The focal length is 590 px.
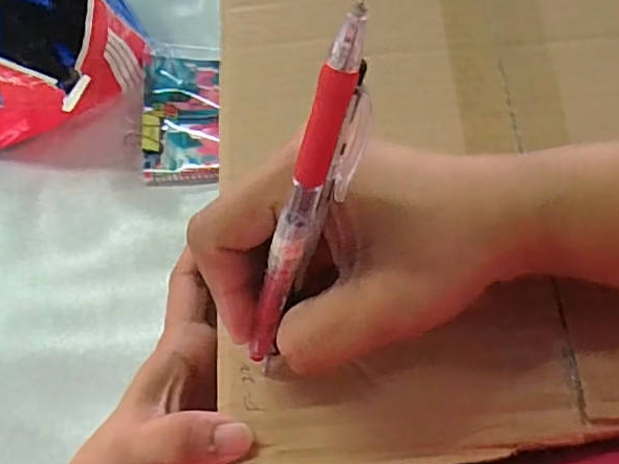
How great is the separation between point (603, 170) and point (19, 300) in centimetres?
53.0

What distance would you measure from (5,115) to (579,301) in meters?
0.564

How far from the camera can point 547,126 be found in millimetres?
284

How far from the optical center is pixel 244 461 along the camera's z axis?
0.229 meters

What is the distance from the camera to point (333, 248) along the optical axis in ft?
0.650

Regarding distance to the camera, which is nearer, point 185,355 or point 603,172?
point 603,172

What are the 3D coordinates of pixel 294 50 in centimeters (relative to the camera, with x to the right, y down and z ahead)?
(-0.8, -9.5, 31.4)

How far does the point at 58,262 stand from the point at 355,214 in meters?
0.472

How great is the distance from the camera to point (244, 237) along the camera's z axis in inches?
7.58

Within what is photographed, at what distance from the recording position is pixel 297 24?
31.8 cm

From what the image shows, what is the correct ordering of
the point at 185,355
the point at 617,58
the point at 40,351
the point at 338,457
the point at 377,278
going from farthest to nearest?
the point at 40,351
the point at 617,58
the point at 185,355
the point at 338,457
the point at 377,278

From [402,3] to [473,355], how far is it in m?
0.190

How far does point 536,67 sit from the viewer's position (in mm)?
300

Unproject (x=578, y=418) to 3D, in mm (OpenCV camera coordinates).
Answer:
(103, 72, 230)

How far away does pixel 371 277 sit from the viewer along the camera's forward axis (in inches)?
7.37

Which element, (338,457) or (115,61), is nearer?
(338,457)

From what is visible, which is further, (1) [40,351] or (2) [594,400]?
(1) [40,351]

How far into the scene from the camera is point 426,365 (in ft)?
0.790

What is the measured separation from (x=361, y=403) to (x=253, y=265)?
7.9 centimetres

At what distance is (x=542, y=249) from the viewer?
204mm

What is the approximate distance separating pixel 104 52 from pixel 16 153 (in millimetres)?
163

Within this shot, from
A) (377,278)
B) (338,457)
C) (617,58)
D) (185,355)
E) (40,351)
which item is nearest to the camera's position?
(377,278)

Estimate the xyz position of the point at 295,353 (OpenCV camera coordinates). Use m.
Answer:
(-0.004, 0.039, 0.192)
